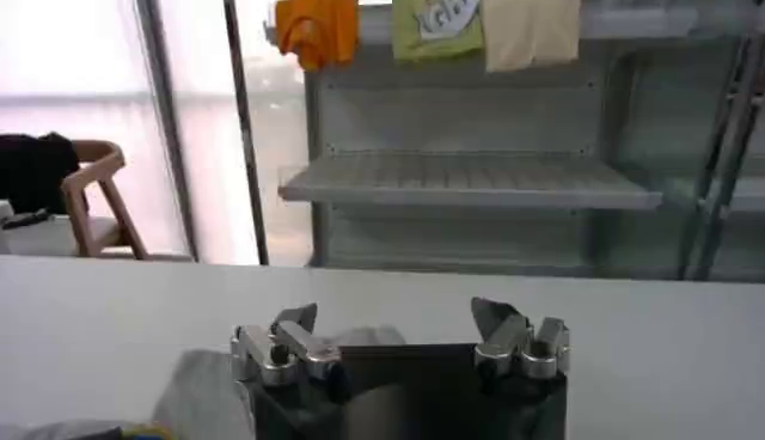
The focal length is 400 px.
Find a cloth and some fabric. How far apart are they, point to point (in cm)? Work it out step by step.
Cloth: pixel (436, 25), depth: about 82.4 cm
Fabric: pixel (530, 26), depth: about 80.6 cm
Offset across the image: about 19.0 cm
Depth offset = 82.4 - 80.6 = 1.8 cm
Distance = sqrt(offset across the image^2 + depth offset^2) = sqrt(19.0^2 + 1.8^2) = 19.1 cm
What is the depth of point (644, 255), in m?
1.192
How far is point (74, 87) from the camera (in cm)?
166.7
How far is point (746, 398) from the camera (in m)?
0.265
